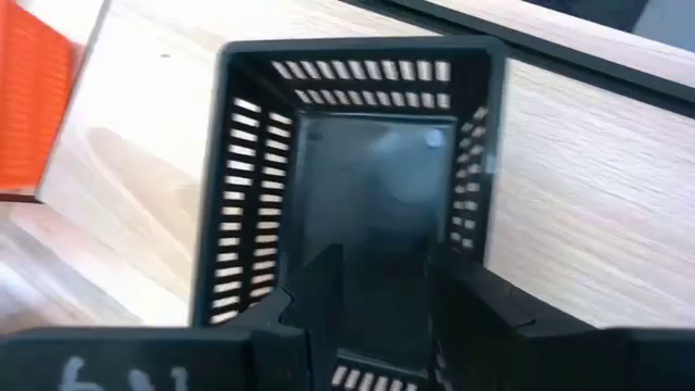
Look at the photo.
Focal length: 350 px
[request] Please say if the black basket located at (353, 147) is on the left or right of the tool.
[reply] Left
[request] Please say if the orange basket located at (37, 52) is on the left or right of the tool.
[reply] Left
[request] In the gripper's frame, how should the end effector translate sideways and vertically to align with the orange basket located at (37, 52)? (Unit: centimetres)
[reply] Left by 26.2 cm, then up by 6.6 cm
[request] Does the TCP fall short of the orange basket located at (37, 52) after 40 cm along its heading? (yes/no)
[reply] No
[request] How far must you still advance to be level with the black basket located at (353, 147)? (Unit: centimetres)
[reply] About 8.1 cm
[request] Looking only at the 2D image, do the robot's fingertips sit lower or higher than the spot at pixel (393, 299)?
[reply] Higher
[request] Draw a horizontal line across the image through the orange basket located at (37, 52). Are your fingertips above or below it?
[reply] Below
